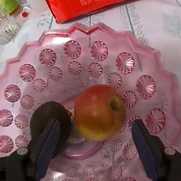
To grasp the apple near [100, 111], what opening width is needed (m)? A rough figure will do. 0.06
